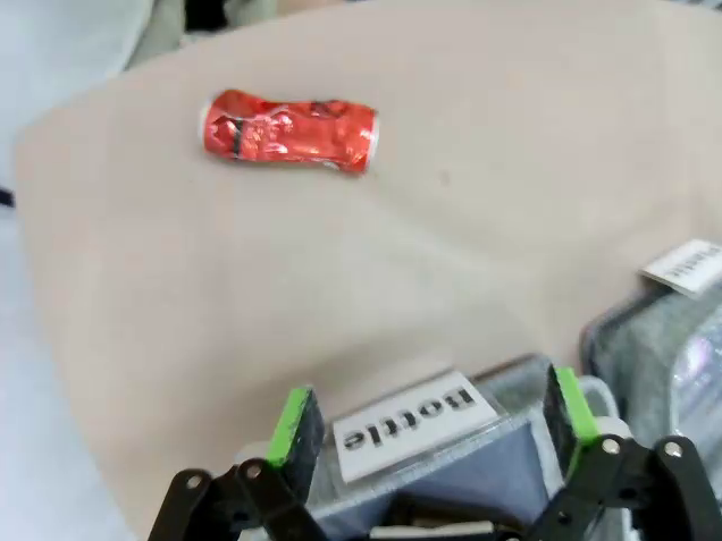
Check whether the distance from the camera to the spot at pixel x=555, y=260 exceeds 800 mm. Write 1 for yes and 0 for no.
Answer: 0
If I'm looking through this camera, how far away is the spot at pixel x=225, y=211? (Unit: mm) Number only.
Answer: 312
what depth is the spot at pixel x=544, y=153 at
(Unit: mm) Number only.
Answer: 355
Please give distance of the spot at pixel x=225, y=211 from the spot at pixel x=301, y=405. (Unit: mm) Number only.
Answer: 227
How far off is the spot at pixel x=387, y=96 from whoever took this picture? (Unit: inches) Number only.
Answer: 13.3
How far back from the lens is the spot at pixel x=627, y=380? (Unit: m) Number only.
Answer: 0.282
